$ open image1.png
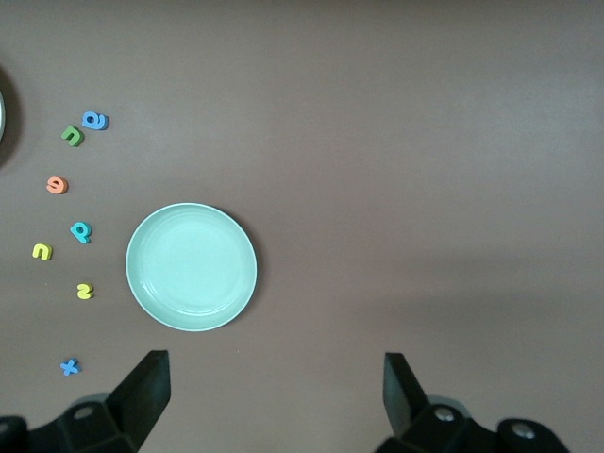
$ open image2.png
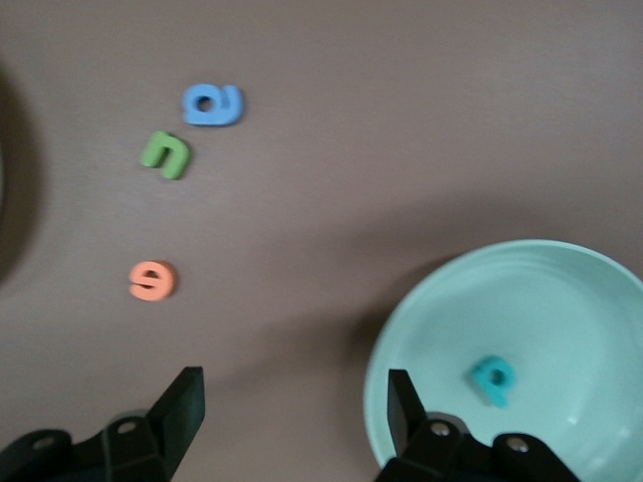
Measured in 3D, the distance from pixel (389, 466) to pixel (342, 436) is 0.20 m.
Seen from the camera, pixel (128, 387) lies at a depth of 0.26 m.
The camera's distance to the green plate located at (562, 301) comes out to 0.26 m.
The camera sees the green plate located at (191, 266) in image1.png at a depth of 0.57 m.
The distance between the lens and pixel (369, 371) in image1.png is 0.59 m.
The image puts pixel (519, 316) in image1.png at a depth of 0.57 m.
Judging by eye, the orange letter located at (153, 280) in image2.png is 0.25 m from the camera.
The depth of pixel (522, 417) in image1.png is 0.59 m.
